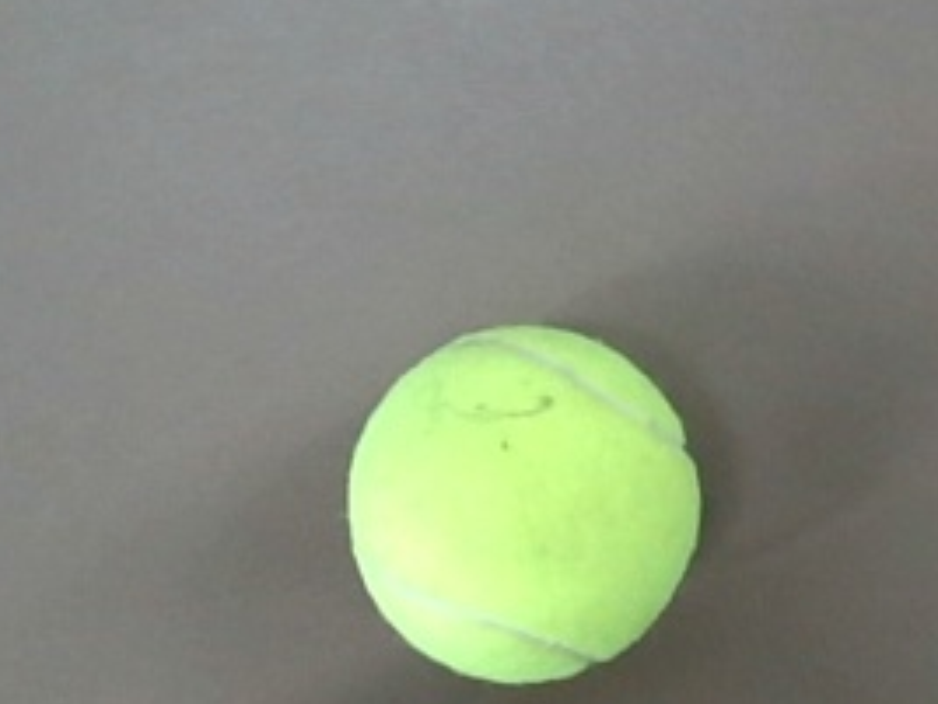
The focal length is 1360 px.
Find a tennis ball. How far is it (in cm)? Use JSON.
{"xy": [523, 478], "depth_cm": 23.8}
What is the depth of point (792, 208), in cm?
27.4
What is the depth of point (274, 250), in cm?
27.7
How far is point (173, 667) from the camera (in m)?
0.288
